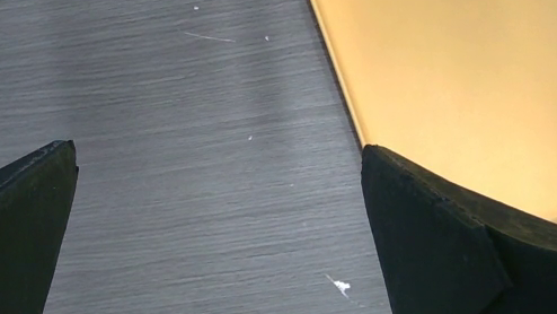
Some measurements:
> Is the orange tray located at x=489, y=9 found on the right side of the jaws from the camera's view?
Yes.
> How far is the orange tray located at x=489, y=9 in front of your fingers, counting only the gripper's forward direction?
18.5 cm.
